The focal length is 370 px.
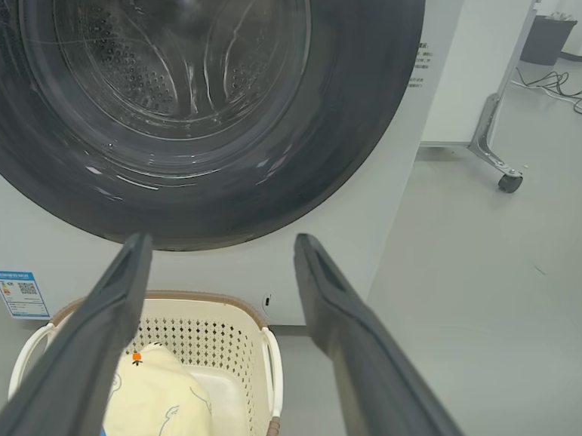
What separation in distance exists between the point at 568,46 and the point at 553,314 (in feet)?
9.838

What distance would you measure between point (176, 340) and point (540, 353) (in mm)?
598

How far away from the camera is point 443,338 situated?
69.8 centimetres

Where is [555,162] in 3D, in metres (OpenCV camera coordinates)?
(0.848, -0.184, 1.347)

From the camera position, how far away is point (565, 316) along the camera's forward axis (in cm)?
78.0

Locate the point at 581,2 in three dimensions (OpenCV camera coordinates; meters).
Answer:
(2.032, -1.516, 2.795)

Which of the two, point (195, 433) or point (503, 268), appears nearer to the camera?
point (195, 433)

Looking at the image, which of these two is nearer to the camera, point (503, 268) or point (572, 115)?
point (503, 268)

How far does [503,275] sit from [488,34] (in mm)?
643

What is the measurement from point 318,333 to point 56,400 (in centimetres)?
5.6

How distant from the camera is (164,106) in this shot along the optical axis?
42.5cm

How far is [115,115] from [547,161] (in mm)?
1403

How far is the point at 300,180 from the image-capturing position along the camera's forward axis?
1.386 ft

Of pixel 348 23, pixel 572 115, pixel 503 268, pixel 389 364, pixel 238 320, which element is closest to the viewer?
pixel 389 364

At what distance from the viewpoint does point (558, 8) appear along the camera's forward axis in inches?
113.89

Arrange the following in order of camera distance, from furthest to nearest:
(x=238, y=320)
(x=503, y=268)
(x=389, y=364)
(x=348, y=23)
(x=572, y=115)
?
1. (x=572, y=115)
2. (x=503, y=268)
3. (x=238, y=320)
4. (x=348, y=23)
5. (x=389, y=364)

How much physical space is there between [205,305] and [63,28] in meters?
0.386

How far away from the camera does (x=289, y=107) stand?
0.411 meters

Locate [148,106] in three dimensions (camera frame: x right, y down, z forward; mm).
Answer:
(-172, -135, 421)

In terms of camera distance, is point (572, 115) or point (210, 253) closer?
point (210, 253)

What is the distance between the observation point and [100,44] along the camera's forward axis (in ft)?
1.207

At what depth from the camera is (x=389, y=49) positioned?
0.352 metres

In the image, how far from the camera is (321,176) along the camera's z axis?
0.419 m
